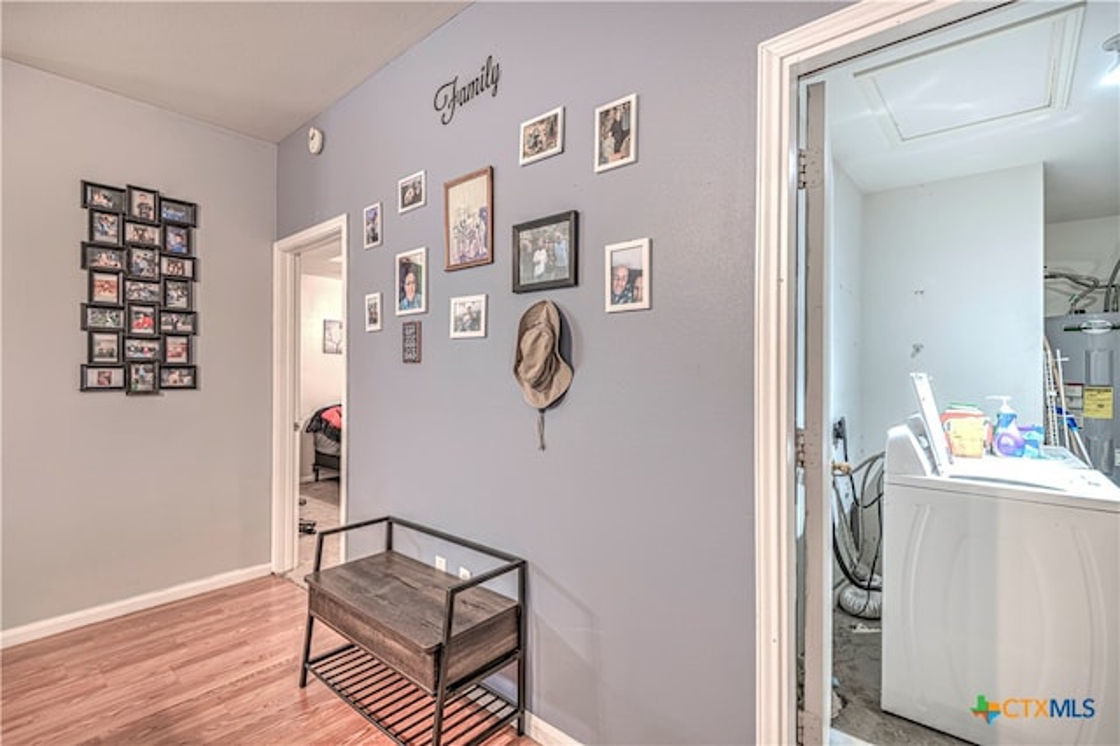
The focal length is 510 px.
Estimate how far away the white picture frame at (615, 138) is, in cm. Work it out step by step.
Edges: (617, 99), (615, 168)
Real size ~ 20.5 cm
Size in pixels = sqrt((617 - 615)**2 + (168 - 99)**2) = 69 px
Distance = focal length * real size / size in pixels = 510 * 20.5 / 69 = 151.5 cm
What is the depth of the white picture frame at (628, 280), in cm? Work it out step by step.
Edges: (627, 241), (626, 311)
Real size ~ 20.7 cm
Size in pixels = sqrt((627 - 626)**2 + (311 - 241)**2) = 70 px
Distance = focal length * real size / size in pixels = 510 * 20.7 / 70 = 150.8 cm
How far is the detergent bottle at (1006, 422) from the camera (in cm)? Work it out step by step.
Edges: (1005, 396), (1009, 457)
Real size ~ 25.7 cm
Size in pixels = sqrt((1009 - 1005)**2 + (457 - 396)**2) = 61 px
Distance = focal length * real size / size in pixels = 510 * 25.7 / 61 = 214.9 cm
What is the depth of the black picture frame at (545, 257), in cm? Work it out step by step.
Edges: (547, 216), (547, 290)
Real size ~ 24.7 cm
Size in pixels = 290 - 216 = 74 px
Distance = focal length * real size / size in pixels = 510 * 24.7 / 74 = 170.2 cm
